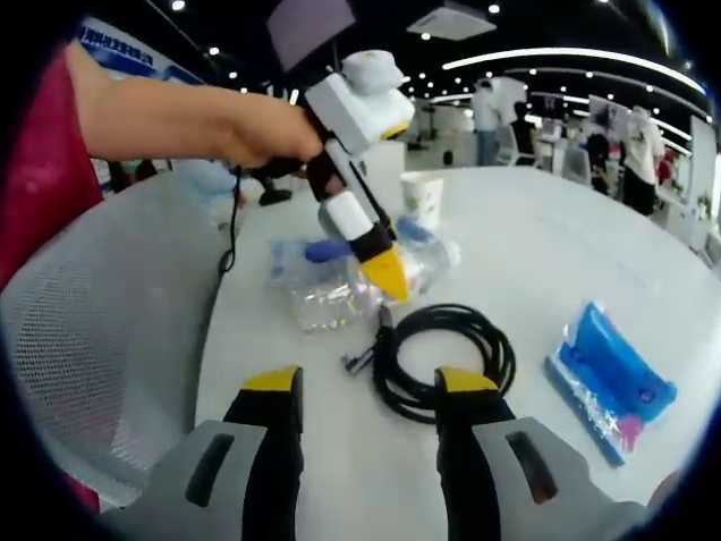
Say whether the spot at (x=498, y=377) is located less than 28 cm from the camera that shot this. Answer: yes
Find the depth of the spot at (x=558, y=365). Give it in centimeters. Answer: 13.0
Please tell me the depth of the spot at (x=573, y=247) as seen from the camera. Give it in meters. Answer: 0.275
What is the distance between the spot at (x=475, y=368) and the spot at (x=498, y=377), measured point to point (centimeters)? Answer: 2.3
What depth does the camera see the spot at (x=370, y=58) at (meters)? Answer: 0.117
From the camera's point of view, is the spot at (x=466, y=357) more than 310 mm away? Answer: no
